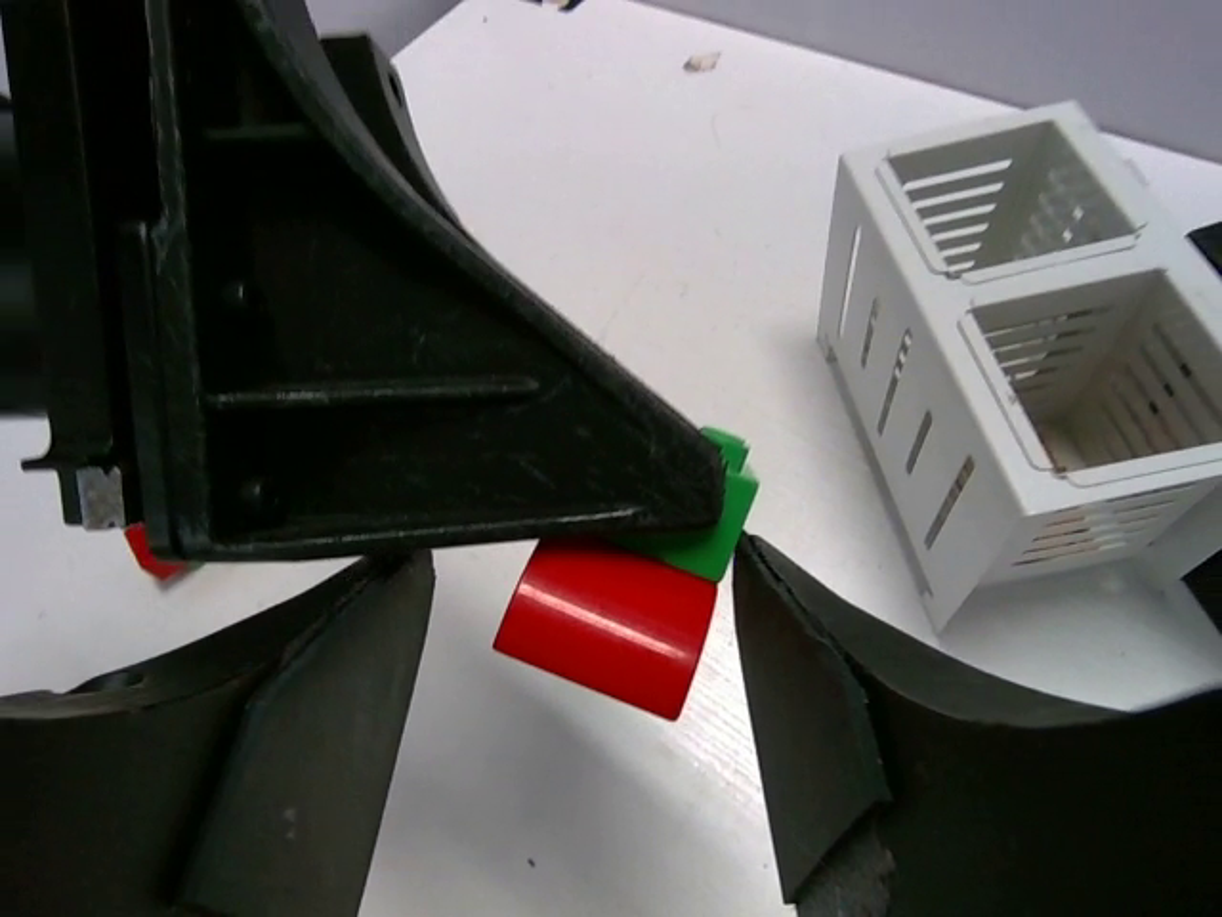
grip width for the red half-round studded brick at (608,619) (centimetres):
3
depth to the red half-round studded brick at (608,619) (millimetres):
121
